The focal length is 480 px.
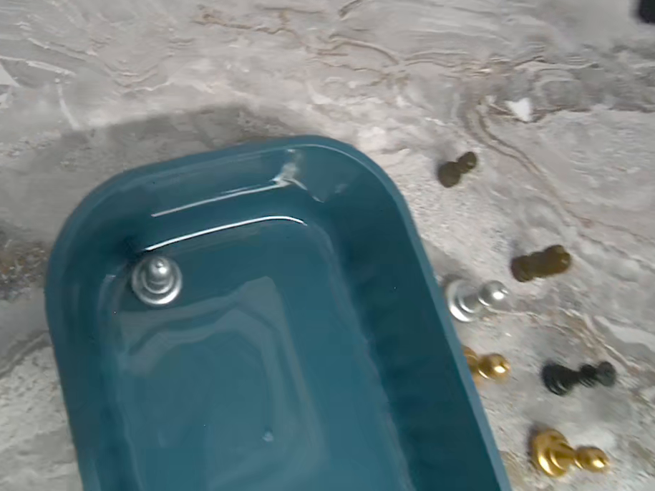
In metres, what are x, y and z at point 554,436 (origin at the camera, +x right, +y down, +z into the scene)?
(0.131, 0.106, 0.298)

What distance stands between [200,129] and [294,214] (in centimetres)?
7.1

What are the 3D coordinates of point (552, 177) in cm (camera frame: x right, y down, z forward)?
(15.5, -4.4, 35.8)

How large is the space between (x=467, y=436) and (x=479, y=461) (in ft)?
0.03

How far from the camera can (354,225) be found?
25.8cm

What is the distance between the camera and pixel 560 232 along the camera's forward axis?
34.9 cm

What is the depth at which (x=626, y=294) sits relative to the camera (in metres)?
0.36

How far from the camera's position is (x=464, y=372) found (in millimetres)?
219

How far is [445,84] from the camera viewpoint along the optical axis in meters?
0.34

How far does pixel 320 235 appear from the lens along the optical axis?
27.5cm

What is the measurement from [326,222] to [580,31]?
281 millimetres

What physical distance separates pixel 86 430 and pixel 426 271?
153 mm

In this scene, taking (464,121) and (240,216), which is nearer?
(240,216)

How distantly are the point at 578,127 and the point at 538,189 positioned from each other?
6.7 cm

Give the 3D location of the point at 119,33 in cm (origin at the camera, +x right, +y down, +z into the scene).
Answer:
(-12.0, -11.4, 26.7)

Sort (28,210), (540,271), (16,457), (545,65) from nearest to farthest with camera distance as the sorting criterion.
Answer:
1. (16,457)
2. (28,210)
3. (540,271)
4. (545,65)

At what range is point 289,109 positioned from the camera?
295 mm

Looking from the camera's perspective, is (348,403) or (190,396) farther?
(348,403)

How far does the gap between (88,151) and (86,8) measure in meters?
0.08

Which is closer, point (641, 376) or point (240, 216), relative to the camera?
point (240, 216)

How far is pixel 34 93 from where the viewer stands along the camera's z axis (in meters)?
0.24

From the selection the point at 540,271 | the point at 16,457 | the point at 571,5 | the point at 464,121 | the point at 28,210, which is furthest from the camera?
the point at 571,5

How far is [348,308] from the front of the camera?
0.27 m
